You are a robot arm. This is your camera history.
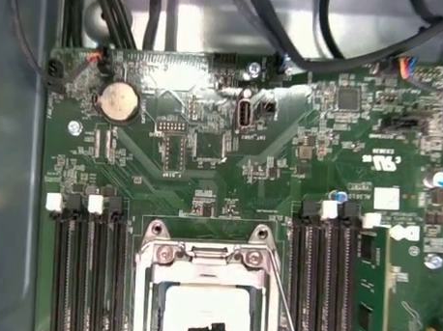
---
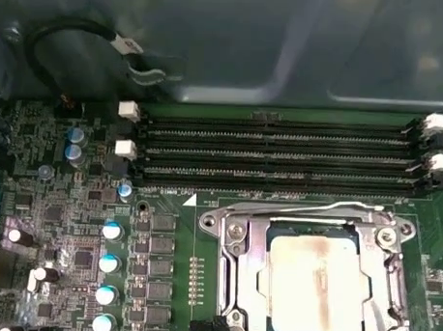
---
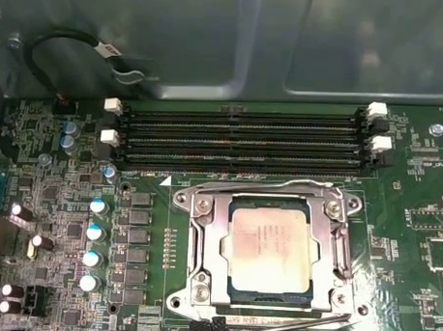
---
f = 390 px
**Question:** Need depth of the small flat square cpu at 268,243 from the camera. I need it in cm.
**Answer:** Roughly 20 cm.

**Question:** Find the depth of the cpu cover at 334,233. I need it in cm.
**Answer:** 20 cm, roughly.

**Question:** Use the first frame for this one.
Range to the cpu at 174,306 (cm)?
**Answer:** Maybe 19 cm.

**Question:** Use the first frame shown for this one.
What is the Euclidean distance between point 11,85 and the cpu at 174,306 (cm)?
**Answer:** I'd say 13 cm.

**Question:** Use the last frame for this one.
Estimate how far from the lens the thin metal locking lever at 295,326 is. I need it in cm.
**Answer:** The camera is 19 cm from the thin metal locking lever at 295,326.

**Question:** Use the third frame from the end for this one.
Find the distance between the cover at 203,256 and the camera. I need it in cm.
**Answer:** The cover at 203,256 sits about 19 cm away.

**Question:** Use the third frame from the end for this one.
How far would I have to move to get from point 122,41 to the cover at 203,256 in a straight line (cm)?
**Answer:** The distance is about 13 cm.

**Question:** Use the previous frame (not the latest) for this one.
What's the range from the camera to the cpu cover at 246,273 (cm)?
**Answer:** Around 17 cm.

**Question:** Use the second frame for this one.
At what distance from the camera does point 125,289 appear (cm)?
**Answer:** Roughly 17 cm.

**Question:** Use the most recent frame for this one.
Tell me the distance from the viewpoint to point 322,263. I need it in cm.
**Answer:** It's about 20 cm away.

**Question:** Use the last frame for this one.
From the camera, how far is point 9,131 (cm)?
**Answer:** Its depth is about 22 cm.

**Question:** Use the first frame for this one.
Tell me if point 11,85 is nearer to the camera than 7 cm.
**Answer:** no

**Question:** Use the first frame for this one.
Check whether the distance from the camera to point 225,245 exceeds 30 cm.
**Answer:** no

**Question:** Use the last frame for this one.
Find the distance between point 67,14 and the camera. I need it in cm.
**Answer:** About 17 cm from the camera.

